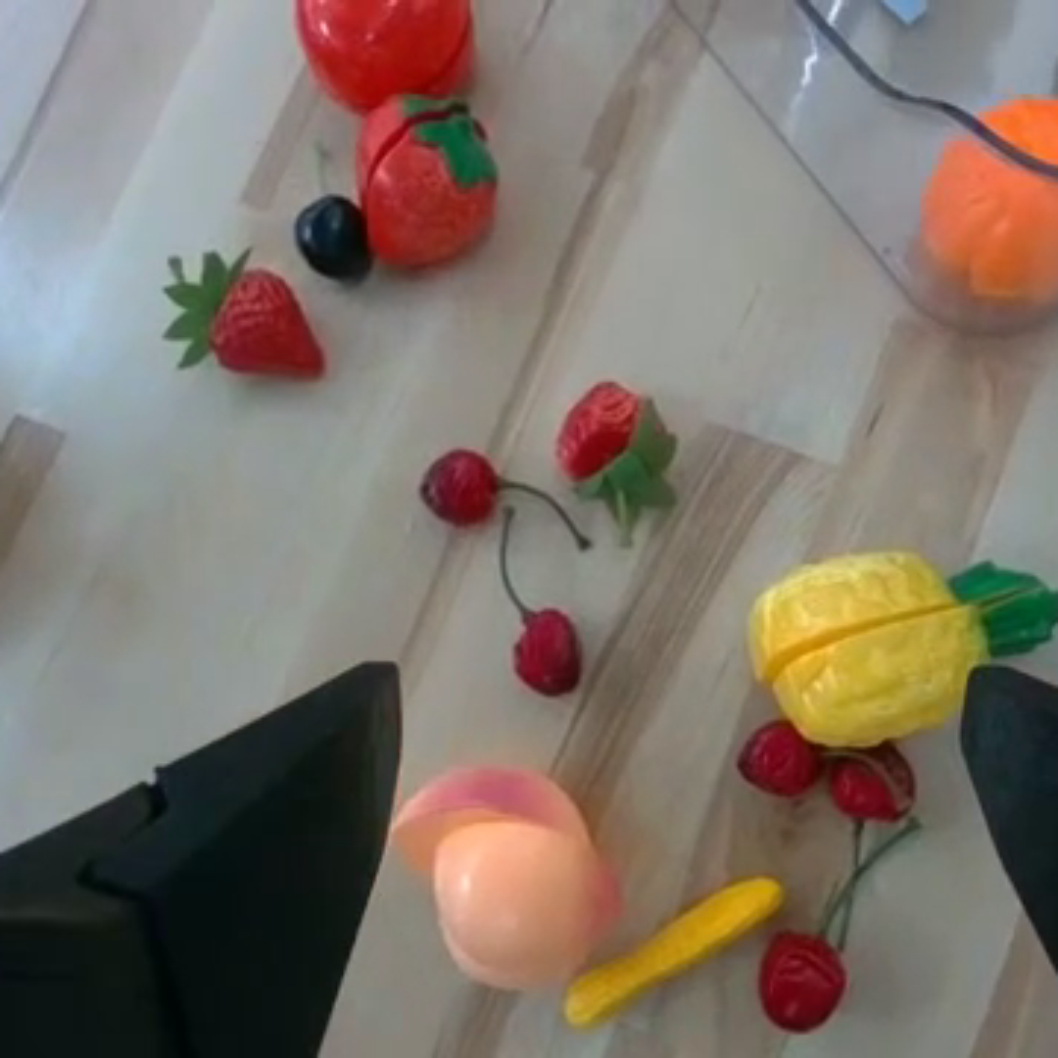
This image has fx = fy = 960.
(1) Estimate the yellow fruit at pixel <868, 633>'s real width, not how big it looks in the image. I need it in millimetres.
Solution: 44 mm
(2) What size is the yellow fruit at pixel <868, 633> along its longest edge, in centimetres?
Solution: 7.4 cm
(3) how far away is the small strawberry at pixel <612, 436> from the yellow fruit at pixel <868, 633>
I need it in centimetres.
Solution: 8.5 cm
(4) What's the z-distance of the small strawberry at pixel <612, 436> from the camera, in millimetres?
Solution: 260 mm
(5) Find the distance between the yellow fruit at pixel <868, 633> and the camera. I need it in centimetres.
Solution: 22.7 cm
